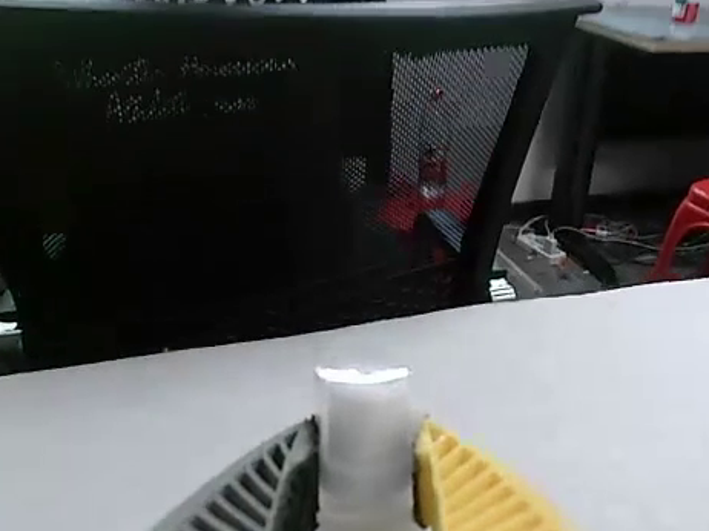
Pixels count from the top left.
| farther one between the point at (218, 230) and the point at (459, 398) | The point at (218, 230) |
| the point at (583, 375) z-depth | 0.409 meters |
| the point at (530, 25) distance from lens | 0.463 meters |
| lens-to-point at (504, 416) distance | 0.378 meters |
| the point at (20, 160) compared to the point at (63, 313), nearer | The point at (20, 160) |
